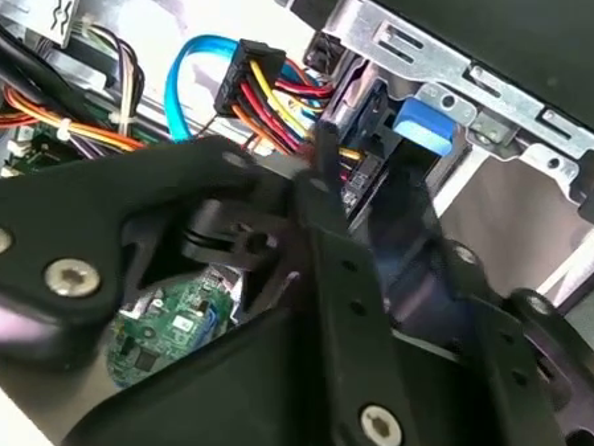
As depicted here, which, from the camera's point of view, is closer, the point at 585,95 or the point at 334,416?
the point at 334,416

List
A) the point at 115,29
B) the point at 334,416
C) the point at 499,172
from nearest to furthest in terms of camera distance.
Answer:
the point at 334,416 → the point at 499,172 → the point at 115,29

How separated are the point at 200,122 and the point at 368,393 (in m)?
0.273

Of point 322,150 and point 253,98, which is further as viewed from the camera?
point 253,98

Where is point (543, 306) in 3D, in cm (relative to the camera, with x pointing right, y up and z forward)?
(5.6, -1.9, 11.7)

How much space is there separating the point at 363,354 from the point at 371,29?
78 mm

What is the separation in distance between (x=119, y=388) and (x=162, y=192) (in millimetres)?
34

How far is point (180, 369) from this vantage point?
0.070 metres

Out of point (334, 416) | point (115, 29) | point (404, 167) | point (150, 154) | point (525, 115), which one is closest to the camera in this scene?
point (334, 416)

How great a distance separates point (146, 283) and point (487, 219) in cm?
19.8

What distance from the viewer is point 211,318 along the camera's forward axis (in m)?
0.377

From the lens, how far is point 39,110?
21.7 centimetres

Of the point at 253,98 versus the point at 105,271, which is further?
the point at 253,98

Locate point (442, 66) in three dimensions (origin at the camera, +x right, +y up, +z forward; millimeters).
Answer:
(35, 37, 122)

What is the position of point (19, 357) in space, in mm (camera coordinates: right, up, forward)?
(-35, -17, 68)

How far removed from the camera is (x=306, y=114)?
0.590 feet

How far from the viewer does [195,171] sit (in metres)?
0.100

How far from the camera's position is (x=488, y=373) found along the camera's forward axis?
83 mm

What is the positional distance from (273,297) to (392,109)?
0.233 feet

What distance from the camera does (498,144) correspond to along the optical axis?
0.143 meters

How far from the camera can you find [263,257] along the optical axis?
109 mm

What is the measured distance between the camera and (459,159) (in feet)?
0.500
